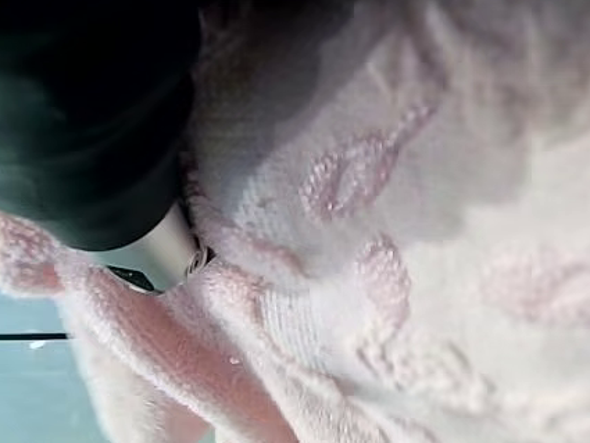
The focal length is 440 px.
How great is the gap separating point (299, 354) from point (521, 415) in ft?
0.195

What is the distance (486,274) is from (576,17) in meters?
0.063

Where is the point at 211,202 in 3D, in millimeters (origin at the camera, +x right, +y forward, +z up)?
(-19, 96, 4)

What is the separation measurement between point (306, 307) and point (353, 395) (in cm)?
3.4

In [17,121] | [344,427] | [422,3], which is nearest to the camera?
[17,121]

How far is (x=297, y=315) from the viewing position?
0.118m

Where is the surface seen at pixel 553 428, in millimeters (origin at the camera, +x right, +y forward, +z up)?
(66, 120, -54)

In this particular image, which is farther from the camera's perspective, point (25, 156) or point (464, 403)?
point (464, 403)

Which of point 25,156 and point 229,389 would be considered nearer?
point 25,156

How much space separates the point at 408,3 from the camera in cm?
10.6

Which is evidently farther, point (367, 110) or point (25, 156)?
point (367, 110)

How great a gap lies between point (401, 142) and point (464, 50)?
0.024 metres

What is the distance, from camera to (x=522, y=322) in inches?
4.85

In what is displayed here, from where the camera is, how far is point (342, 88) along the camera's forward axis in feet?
0.364

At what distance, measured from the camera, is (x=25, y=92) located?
0.058 meters

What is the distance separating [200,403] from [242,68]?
0.305ft

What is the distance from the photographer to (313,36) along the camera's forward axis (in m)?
0.105

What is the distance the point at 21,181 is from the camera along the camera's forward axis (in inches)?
2.81

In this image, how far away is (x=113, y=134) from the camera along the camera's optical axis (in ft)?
0.231

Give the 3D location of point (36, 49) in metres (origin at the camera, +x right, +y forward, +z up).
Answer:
(-0.033, 0.055, 0.022)

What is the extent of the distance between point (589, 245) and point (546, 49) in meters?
0.049

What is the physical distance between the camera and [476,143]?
0.381ft

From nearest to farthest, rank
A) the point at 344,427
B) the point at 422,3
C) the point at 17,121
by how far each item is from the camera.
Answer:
the point at 17,121 → the point at 422,3 → the point at 344,427
